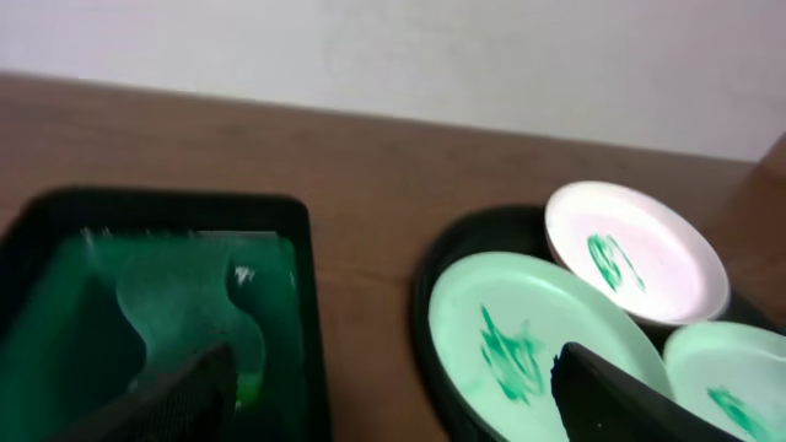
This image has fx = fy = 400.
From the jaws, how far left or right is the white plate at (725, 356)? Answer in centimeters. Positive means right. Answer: +28.5
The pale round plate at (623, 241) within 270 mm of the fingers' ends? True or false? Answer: false
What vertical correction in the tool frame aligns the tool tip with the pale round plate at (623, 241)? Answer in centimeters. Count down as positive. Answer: +13.6
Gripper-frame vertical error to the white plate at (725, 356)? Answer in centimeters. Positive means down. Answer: +18.2
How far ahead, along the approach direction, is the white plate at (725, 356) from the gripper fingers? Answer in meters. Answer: 0.185
